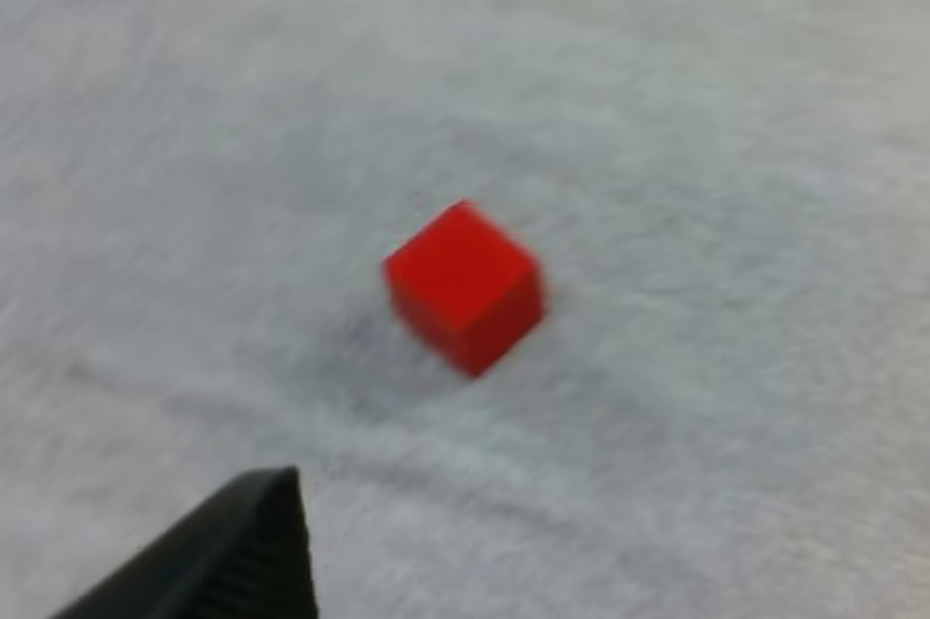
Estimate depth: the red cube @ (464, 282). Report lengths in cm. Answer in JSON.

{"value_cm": 40.2}

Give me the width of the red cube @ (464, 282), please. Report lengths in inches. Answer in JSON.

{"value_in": 2.0}

